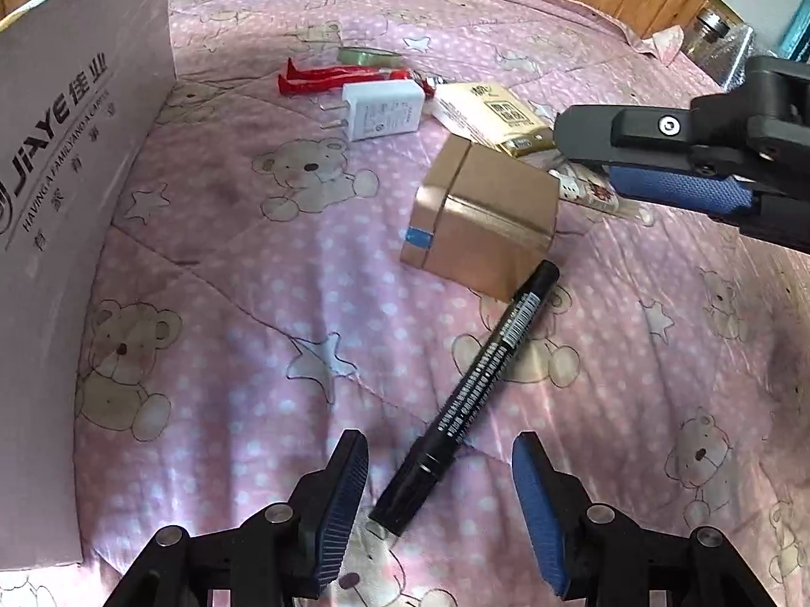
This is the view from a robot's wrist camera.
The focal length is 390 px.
Question: How about the box seen at (486, 209), does it exceed 1 inch across? Return a boolean.
Answer: True

Question: How far do you reckon the white charger seen at (382, 107) is from the box seen at (486, 209) (inches)? Roughly is fine.
Answer: 4 inches.

Question: Which would the camera see as farther away: the white charger seen at (382, 107) or the box seen at (486, 209)?
Answer: The white charger.

